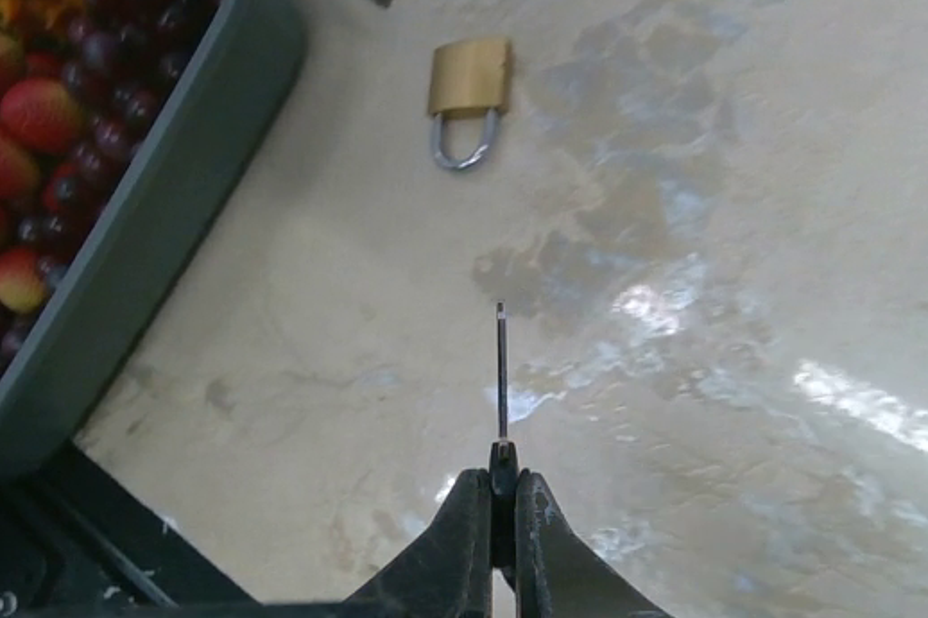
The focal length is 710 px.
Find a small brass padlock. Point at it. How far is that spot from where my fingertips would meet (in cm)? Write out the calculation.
Where the fingertips would meet: at (505, 488), depth: about 14.9 cm
Small brass padlock: at (472, 70), depth: about 30.4 cm
Ahead = object depth - fingertip depth = 30.4 - 14.9 = 15.5 cm
Right of the fingertips: about -1.6 cm
Down from the fingertips: about -16.2 cm
Total distance = sqrt(ahead^2 + right^2 + down^2) = sqrt(15.5^2 + (-1.6)^2 + (-16.2)^2) = 22.5 cm
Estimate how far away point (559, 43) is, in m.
0.302
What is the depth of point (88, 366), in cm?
35.6
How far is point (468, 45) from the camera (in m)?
0.306
